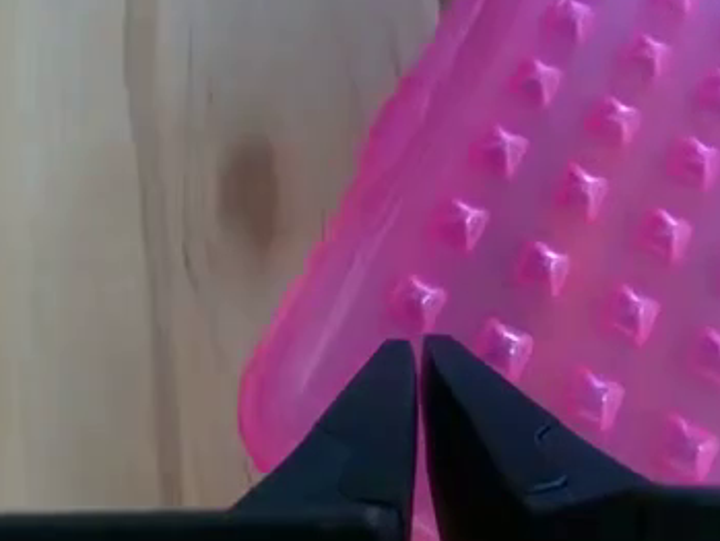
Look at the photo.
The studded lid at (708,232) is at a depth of 6.0 inches.
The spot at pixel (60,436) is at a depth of 5.7 inches.
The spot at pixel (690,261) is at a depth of 6.0 inches.
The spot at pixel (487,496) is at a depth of 2.6 inches.
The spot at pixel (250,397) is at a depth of 5.8 inches.
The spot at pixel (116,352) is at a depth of 5.9 inches.
